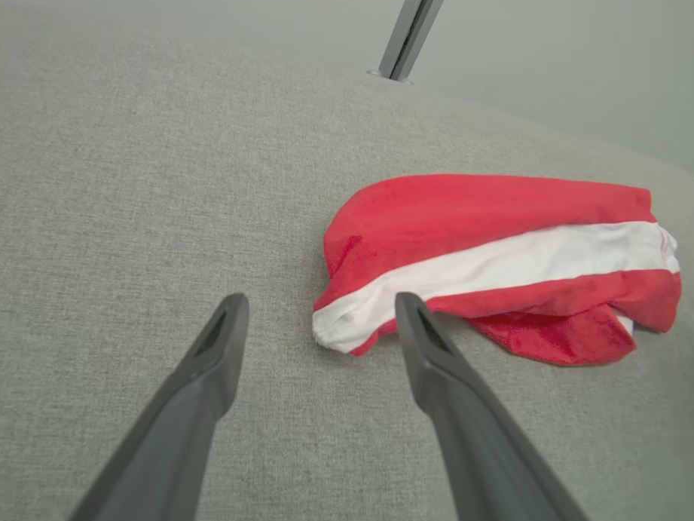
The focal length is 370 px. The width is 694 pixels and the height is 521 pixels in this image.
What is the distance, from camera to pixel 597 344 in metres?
0.226

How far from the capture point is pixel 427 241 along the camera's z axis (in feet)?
0.614

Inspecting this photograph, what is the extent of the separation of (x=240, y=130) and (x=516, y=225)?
0.650 feet

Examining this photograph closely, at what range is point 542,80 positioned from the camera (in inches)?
31.50

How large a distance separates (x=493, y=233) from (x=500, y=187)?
4.0 centimetres

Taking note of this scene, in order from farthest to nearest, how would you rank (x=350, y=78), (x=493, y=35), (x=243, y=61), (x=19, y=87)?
1. (x=493, y=35)
2. (x=350, y=78)
3. (x=243, y=61)
4. (x=19, y=87)

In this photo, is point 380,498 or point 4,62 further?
point 4,62

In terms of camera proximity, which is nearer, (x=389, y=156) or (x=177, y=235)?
(x=177, y=235)

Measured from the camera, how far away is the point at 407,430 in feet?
0.588

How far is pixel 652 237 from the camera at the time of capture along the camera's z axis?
0.271 metres

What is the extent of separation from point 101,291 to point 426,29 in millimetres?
741

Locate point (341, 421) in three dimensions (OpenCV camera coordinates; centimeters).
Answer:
(-0.3, 7.7, 17.1)

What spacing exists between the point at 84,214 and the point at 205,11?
61.2 cm

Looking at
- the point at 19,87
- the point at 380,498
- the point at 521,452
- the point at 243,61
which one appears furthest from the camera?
the point at 243,61

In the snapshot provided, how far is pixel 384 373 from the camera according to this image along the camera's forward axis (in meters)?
0.191

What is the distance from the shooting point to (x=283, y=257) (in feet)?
0.697

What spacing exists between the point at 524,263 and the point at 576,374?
0.283ft

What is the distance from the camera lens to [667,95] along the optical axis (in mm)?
854

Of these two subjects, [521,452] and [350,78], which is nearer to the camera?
[521,452]

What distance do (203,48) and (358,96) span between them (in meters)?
0.151

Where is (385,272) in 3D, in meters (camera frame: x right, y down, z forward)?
(0.018, 0.006, 0.179)

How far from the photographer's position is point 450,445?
68 millimetres

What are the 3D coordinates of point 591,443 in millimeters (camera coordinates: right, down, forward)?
(140, 105, 209)
